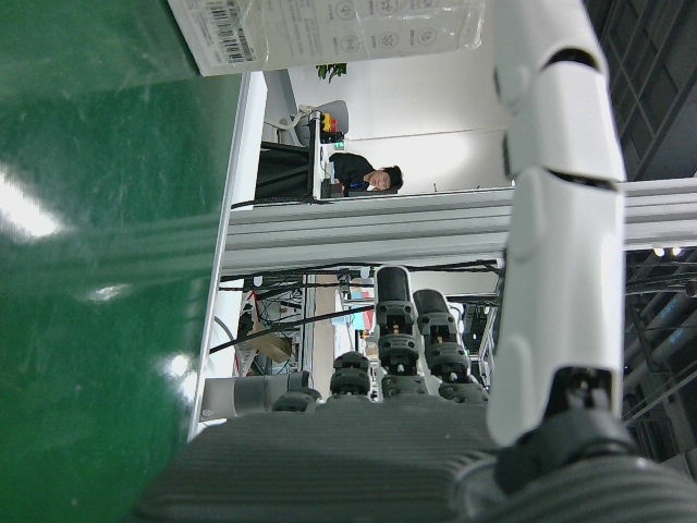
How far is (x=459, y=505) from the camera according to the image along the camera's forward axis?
69mm

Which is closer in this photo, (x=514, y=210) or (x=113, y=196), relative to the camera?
(x=514, y=210)

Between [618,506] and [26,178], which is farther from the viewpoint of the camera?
[26,178]

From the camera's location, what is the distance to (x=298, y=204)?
0.499 metres

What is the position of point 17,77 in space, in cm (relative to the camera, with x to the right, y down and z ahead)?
(-10.1, -5.7, 15.2)

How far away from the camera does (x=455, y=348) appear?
220mm

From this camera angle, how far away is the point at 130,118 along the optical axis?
0.219 m

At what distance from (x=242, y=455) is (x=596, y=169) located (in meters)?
0.069

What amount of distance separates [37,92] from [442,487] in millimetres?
168

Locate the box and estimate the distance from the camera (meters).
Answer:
[328,33], 0.292 meters

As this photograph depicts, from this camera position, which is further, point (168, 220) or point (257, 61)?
point (257, 61)

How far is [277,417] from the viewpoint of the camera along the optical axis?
0.311 ft

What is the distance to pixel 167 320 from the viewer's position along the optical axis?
0.241m

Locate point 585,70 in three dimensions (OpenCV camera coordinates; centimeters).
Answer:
(3.7, -3.0, 7.8)

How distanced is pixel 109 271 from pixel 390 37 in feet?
0.681

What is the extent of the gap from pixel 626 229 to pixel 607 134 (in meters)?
0.440

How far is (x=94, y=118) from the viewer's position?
0.192 m

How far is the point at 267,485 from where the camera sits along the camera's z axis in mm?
74
